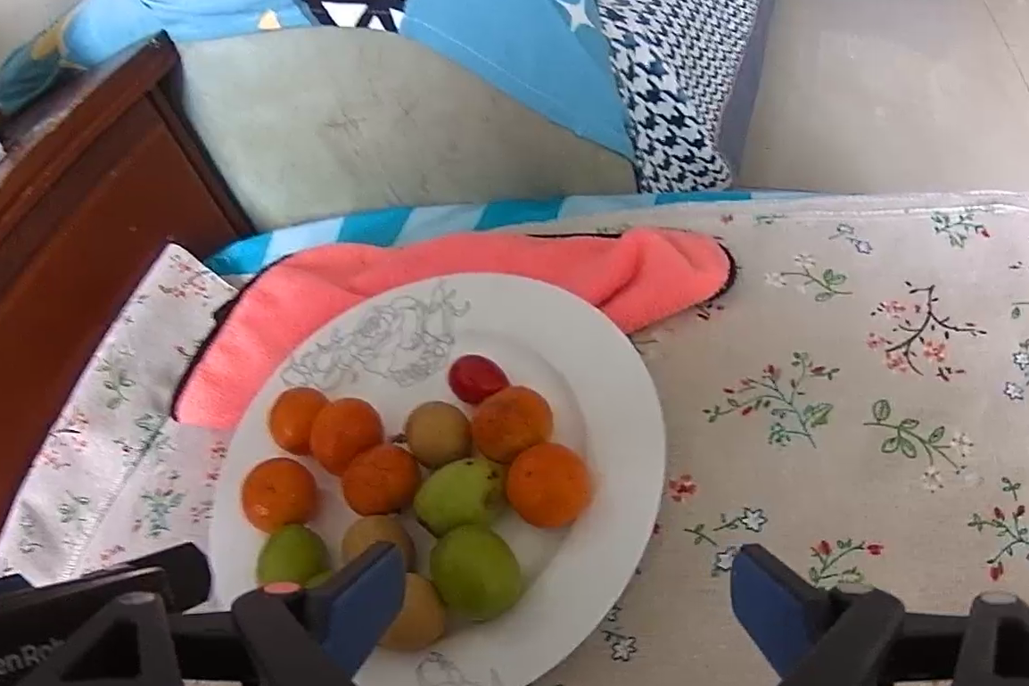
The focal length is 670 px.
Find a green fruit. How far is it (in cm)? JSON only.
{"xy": [473, 565], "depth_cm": 21.7}
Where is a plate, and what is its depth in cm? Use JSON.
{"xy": [389, 351], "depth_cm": 31.1}
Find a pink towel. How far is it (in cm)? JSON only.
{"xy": [642, 275], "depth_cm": 30.1}
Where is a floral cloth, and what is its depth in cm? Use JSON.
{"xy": [904, 400], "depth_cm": 24.8}
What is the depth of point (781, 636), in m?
0.104
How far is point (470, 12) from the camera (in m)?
0.307
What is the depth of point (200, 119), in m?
0.419
